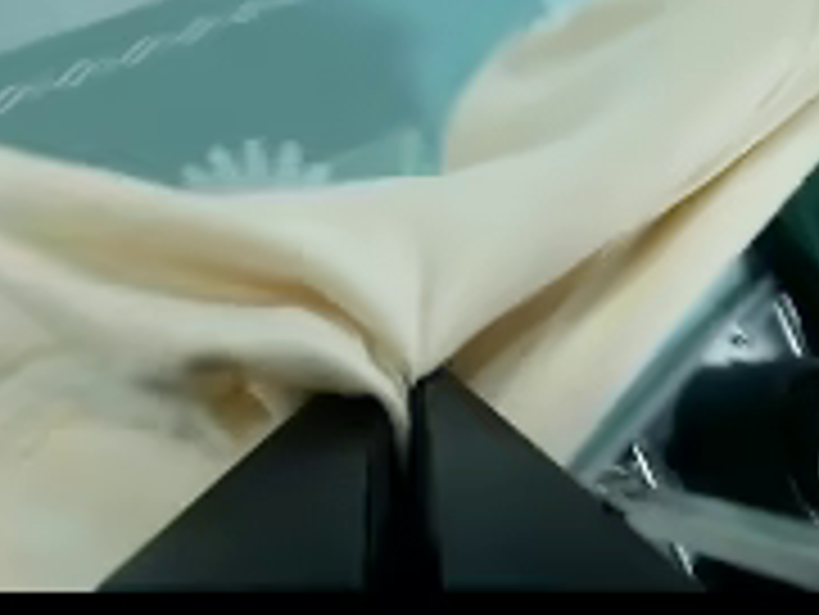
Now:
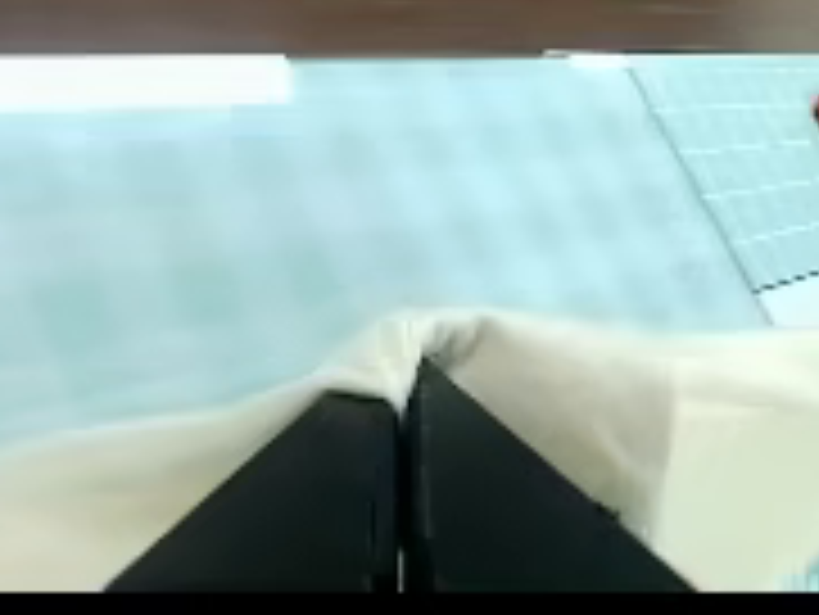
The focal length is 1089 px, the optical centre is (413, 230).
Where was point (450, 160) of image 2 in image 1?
out of view
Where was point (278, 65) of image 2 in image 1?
out of view
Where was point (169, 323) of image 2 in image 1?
out of view
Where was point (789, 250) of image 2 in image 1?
out of view
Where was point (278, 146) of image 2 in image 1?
out of view
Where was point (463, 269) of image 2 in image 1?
out of view
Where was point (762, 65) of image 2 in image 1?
out of view
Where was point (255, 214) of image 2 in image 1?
out of view
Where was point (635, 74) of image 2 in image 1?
out of view
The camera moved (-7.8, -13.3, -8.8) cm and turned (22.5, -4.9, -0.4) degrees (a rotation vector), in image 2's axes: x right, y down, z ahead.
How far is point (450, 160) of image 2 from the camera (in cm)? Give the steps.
Same point in image 1: out of view, so can't triangulate
Depth by eye ≈ 79.4 cm
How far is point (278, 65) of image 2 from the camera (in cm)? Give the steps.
Same point in image 1: out of view, so can't triangulate
Depth by eye ≈ 73.1 cm
